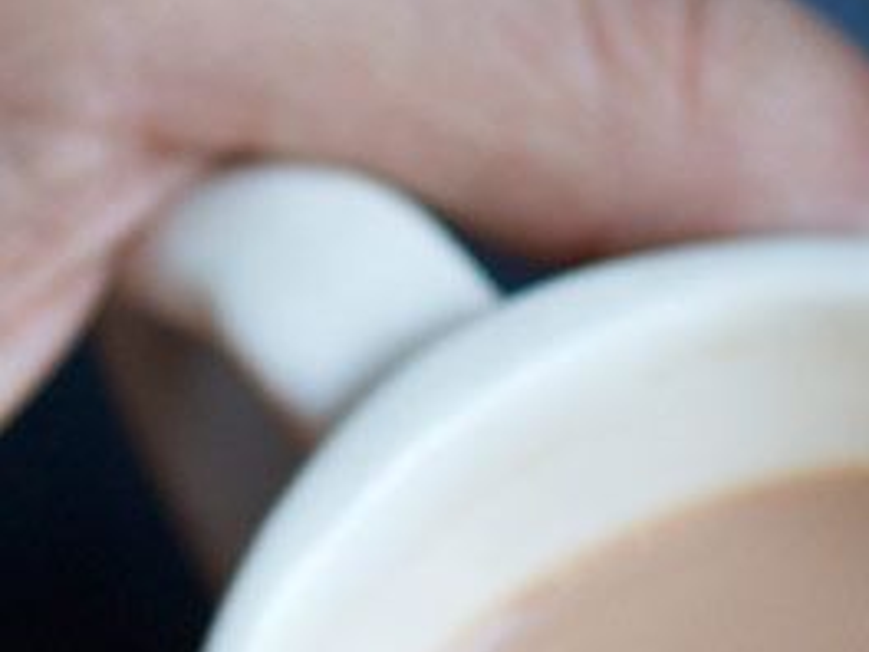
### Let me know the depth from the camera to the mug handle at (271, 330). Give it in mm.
279

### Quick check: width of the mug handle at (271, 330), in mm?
17

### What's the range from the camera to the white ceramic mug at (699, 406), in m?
0.290

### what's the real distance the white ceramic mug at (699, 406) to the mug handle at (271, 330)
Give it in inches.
1.1

